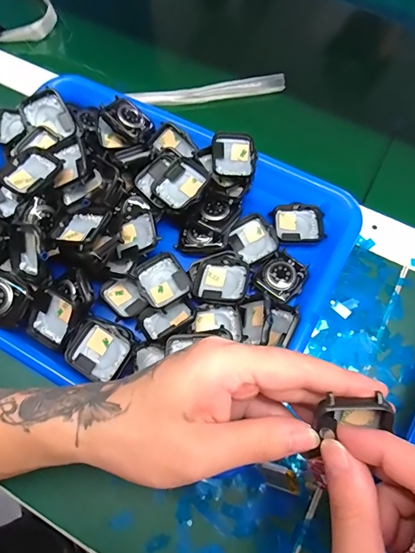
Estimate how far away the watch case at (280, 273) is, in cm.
30.9
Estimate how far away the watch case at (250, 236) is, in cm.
32.3
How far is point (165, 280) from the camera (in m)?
0.297
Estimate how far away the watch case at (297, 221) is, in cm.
33.0
